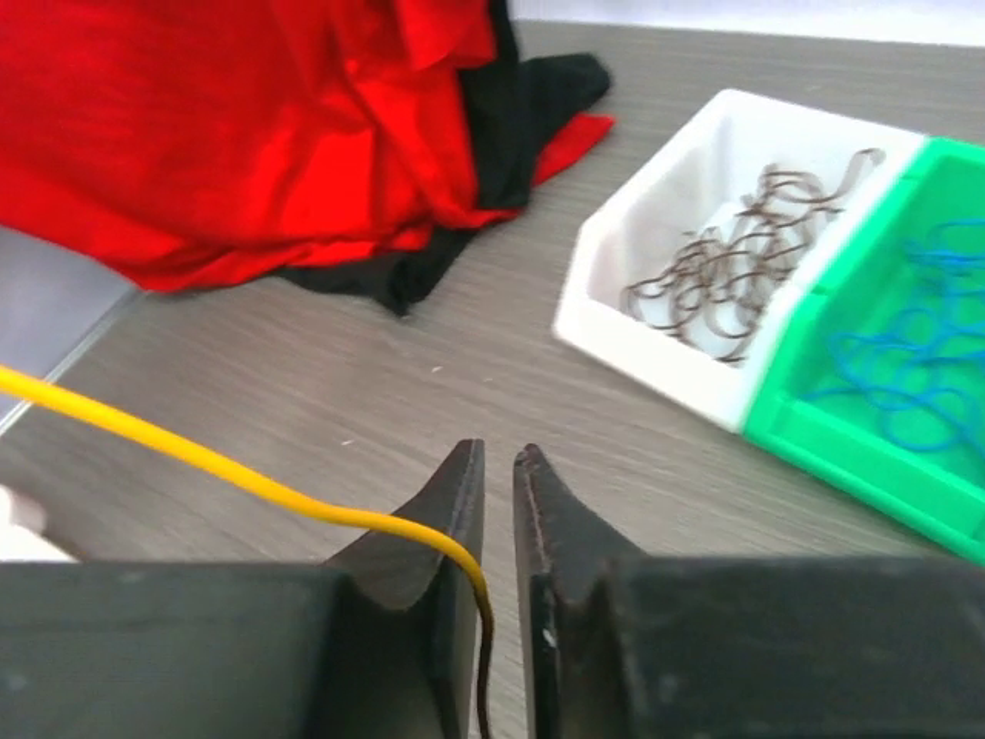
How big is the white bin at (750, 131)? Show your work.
True size ≈ 18.7 cm
Edges: (630, 376), (803, 106)
Size in the image = √((803 − 630)² + (376 − 106)²) = 321 px
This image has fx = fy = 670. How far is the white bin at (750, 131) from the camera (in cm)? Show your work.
Depth = focal length × true size / size in the image = 670 × 18.7 / 321 = 39.0 cm
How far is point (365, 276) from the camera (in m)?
0.452
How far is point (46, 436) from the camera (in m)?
0.484
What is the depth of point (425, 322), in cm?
46.0
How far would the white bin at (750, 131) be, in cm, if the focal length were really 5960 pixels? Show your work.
Depth = focal length × true size / size in the image = 5960 × 18.7 / 321 = 347.2 cm
